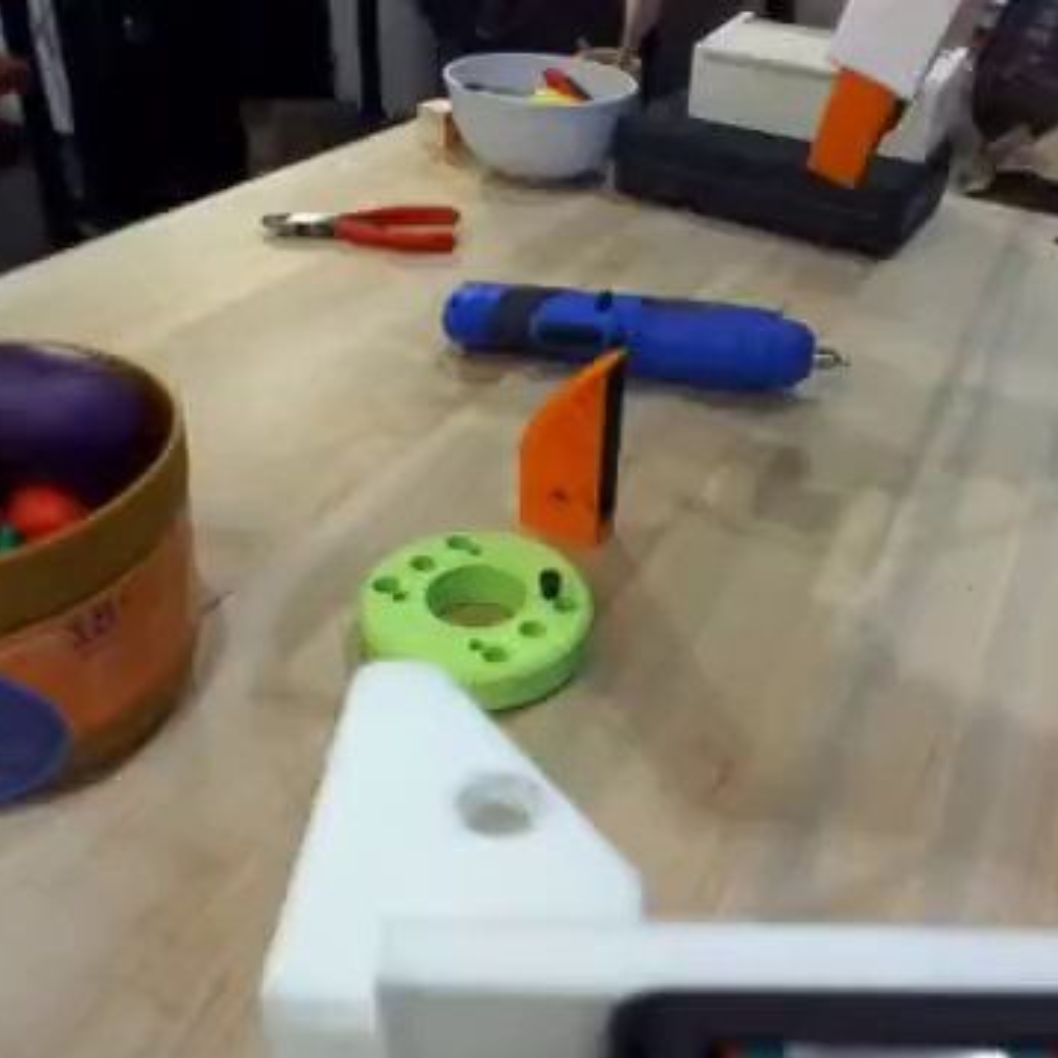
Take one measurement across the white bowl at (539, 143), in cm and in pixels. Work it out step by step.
Real size ≈ 12.3 cm
Edges: (456, 116), (619, 116)
Size in the image = 619 − 456 = 163 px
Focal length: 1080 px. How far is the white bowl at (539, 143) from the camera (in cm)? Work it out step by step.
Depth = focal length × real size ÷ size in the image = 1080 × 12.3 ÷ 163 = 81.5 cm
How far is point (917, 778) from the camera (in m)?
0.379
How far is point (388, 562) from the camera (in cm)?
42.0
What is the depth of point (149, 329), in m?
0.606
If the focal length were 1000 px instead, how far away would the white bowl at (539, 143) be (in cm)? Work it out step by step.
Depth = focal length × real size ÷ size in the image = 1000 × 12.3 ÷ 163 = 75.5 cm
